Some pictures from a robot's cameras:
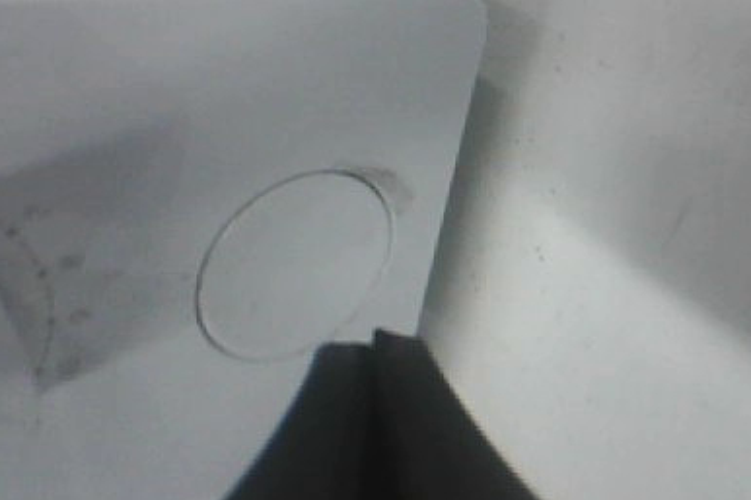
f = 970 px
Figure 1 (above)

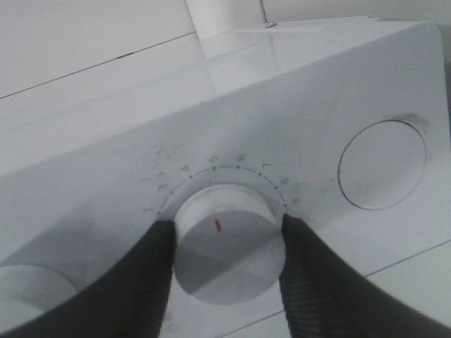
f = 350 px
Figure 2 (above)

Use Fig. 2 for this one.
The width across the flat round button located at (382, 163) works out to 3.6 centimeters.
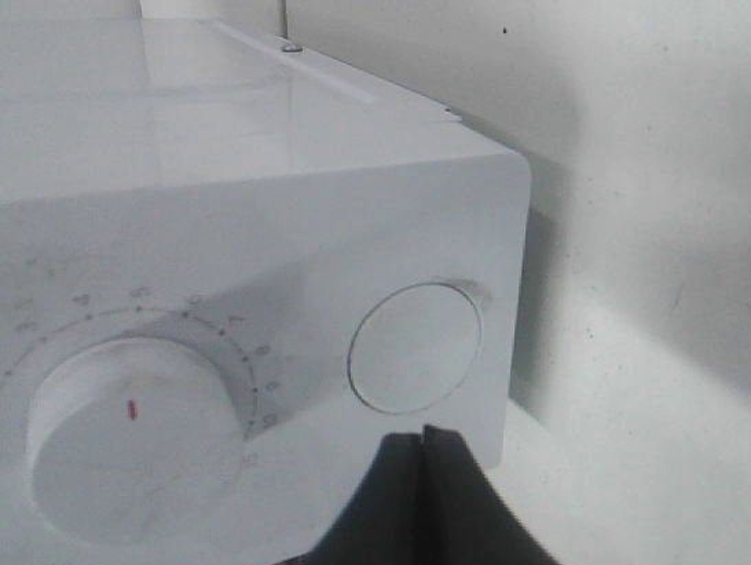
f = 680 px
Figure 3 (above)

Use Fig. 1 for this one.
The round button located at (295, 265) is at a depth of 15.4 centimeters.
